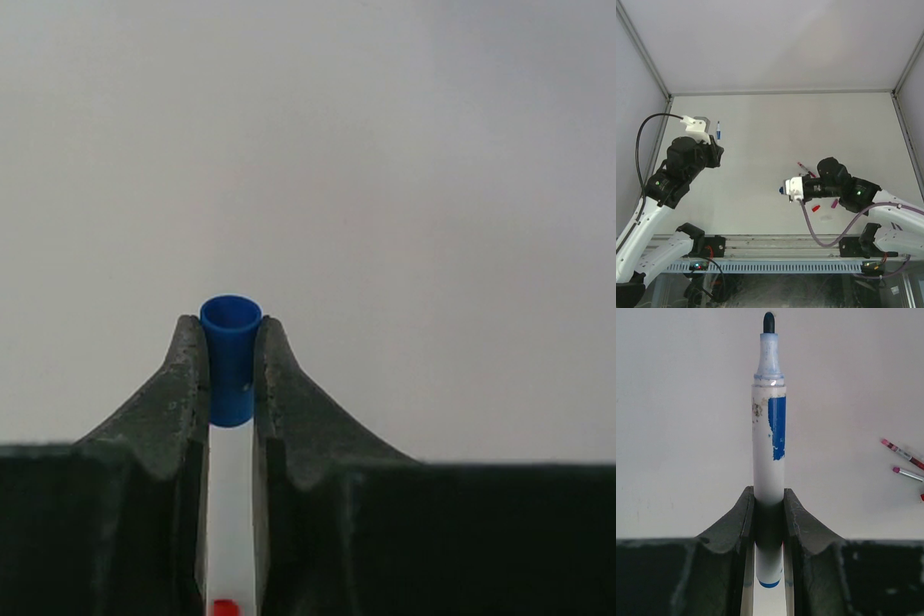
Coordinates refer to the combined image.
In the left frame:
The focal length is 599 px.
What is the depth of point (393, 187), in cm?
43.0
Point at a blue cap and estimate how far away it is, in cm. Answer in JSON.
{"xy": [231, 355], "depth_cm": 13.5}
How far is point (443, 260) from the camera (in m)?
0.435
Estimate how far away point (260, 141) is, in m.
0.388
